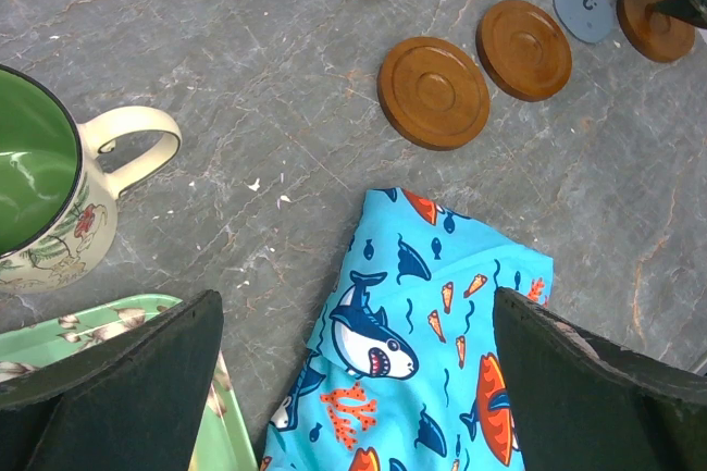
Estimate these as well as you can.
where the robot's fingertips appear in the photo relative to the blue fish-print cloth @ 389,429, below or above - Above.
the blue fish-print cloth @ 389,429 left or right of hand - Right.
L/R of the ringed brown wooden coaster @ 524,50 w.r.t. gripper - Right.
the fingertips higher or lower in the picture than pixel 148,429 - Higher.
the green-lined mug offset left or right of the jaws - Left by 22.9cm.
